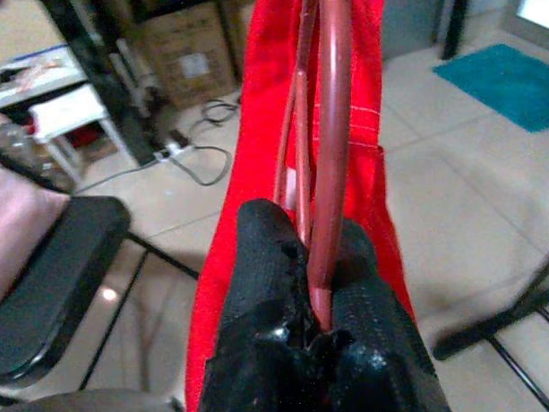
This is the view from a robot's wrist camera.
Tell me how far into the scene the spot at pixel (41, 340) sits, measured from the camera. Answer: 60.6 centimetres.
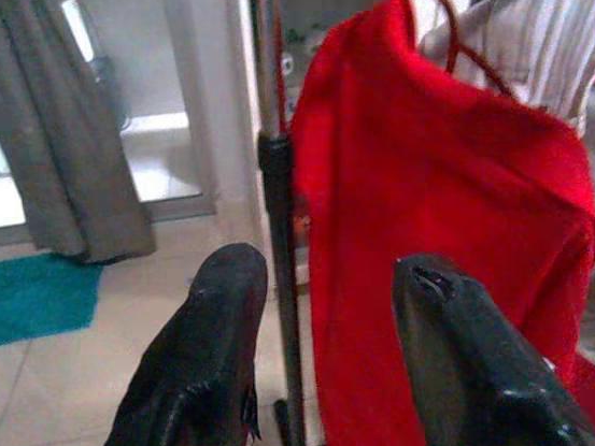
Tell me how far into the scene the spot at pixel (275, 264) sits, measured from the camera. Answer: 42.9 centimetres.
